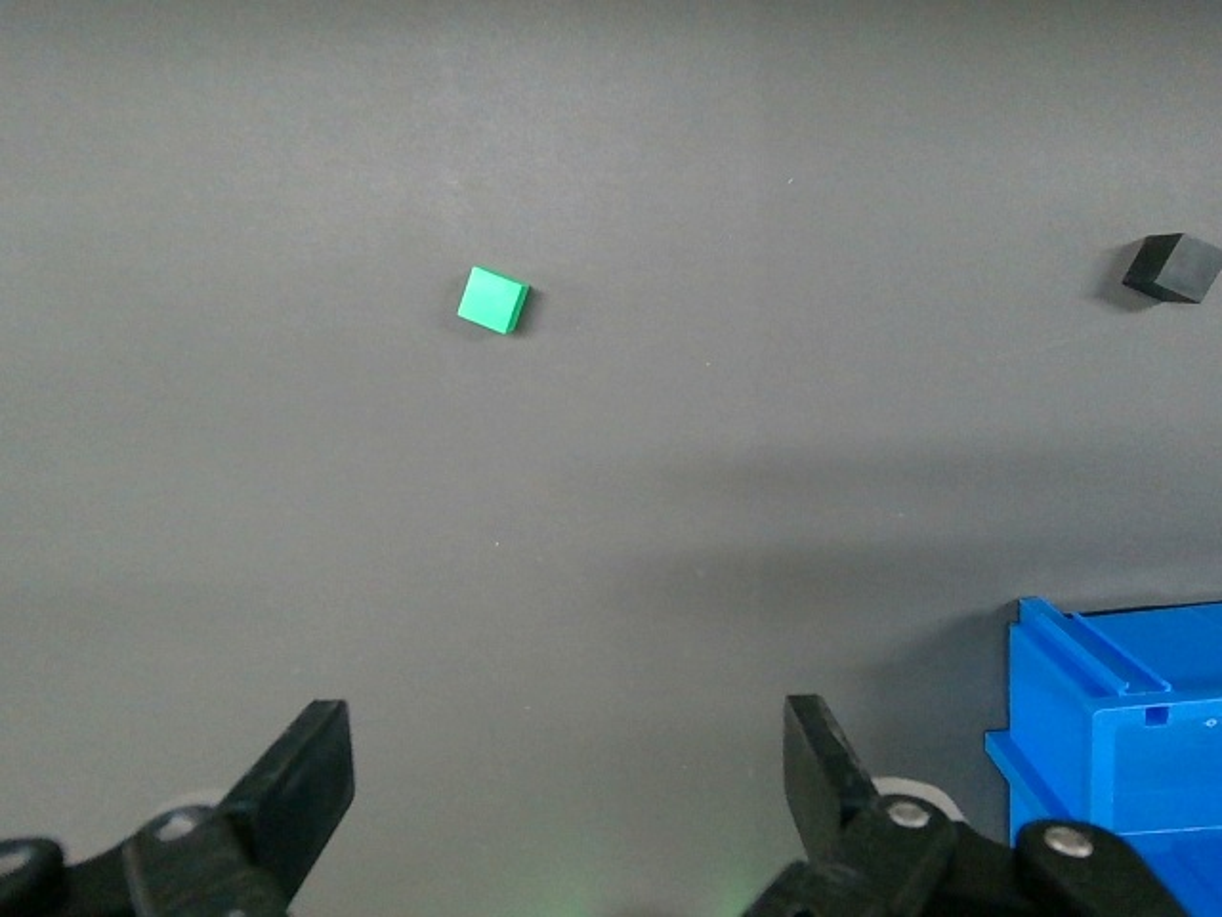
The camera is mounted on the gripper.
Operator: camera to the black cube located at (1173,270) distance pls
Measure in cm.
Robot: The black cube located at (1173,270) sits about 46.9 cm away.
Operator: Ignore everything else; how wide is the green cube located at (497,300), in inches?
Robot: Something like 1.6 in.
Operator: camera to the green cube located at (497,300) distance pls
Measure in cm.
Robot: That's 50.0 cm.
